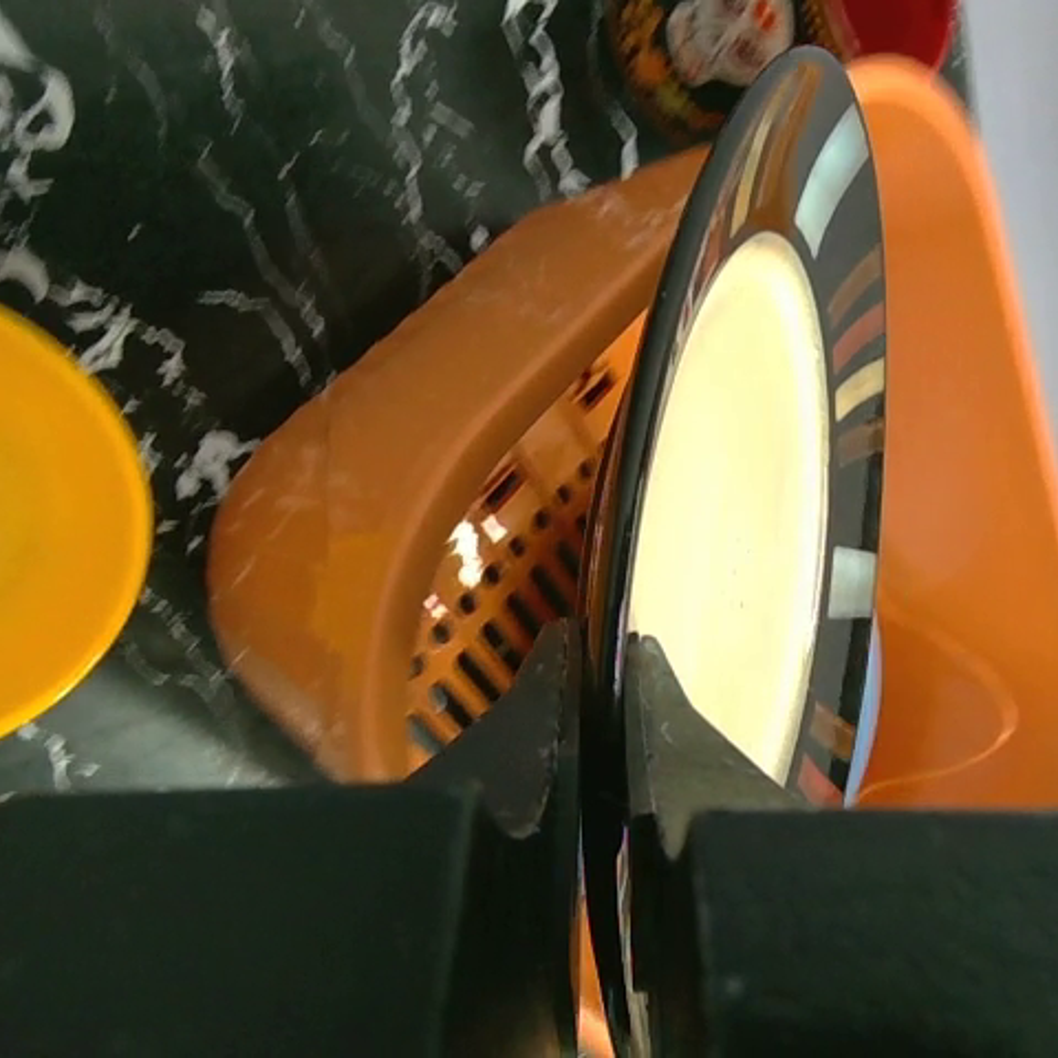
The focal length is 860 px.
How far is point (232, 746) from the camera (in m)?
0.305
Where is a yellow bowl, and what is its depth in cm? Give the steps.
Pixel: (31, 483)
Endpoints: (34, 327), (34, 717)
Size in pixels = 717 - 327 = 390 px
Real size ≈ 9.5 cm
Depth = focal length · real size / size in pixels = 860 · 9.5 / 390 = 20.9 cm
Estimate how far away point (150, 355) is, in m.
0.271
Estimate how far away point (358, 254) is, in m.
0.314
